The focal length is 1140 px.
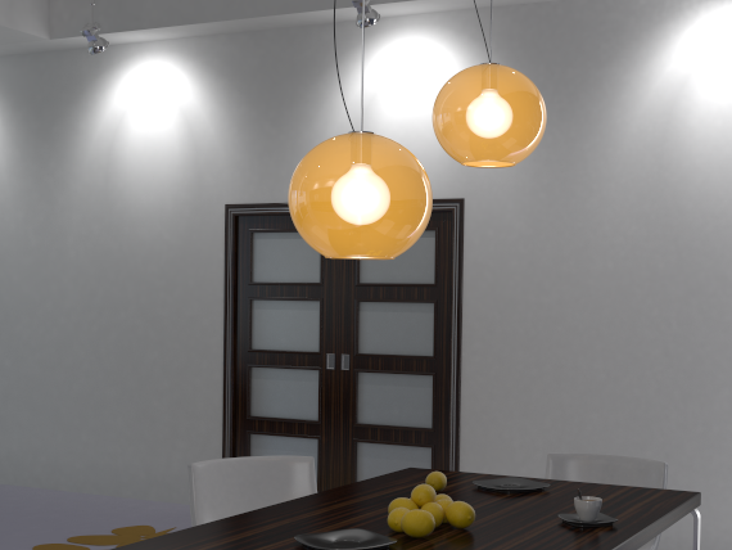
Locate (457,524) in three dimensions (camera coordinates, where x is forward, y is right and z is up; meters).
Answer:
(3.14, 0.26, -0.70)

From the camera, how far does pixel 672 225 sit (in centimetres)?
632

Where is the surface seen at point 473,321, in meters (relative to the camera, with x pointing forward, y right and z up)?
(6.89, 0.65, -0.28)

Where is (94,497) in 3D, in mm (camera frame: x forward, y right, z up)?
(8144, -1921, -1582)

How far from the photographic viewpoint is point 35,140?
8636mm

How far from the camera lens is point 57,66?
8547 millimetres

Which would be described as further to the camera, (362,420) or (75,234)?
(75,234)

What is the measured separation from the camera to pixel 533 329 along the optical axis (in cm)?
670

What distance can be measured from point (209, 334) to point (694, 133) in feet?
11.4

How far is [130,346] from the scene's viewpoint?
8162 millimetres

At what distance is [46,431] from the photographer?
28.0 ft

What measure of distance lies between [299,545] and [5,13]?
5888 mm

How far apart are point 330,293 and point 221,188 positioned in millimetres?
1103

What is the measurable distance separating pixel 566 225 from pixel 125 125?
3.37 m

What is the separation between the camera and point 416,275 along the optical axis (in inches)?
281

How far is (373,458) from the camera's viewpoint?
23.8 ft

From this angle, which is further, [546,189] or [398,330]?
[398,330]

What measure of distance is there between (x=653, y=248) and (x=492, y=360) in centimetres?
118

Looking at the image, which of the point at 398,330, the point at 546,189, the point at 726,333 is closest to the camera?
the point at 726,333

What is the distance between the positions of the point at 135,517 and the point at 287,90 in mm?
2946

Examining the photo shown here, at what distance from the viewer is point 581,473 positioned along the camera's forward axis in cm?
463

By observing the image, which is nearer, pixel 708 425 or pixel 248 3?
pixel 708 425

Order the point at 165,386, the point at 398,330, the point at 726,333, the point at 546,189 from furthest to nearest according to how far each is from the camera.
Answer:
1. the point at 165,386
2. the point at 398,330
3. the point at 546,189
4. the point at 726,333
